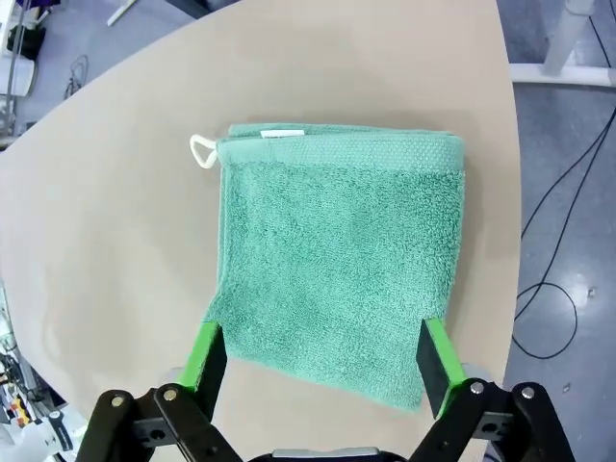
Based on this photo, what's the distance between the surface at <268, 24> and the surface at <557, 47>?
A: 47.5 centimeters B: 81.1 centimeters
B
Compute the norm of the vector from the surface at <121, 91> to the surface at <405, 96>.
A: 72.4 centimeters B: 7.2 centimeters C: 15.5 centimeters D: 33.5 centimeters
D
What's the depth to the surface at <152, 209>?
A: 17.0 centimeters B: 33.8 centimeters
B
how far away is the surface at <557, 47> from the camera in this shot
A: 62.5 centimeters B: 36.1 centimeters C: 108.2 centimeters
A
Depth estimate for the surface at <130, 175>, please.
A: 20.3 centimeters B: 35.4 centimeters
B
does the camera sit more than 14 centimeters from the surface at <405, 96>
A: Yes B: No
A
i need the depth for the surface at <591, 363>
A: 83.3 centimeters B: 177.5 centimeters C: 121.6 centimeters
A
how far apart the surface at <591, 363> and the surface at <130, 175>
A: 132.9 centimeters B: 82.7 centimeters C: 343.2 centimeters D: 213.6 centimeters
A
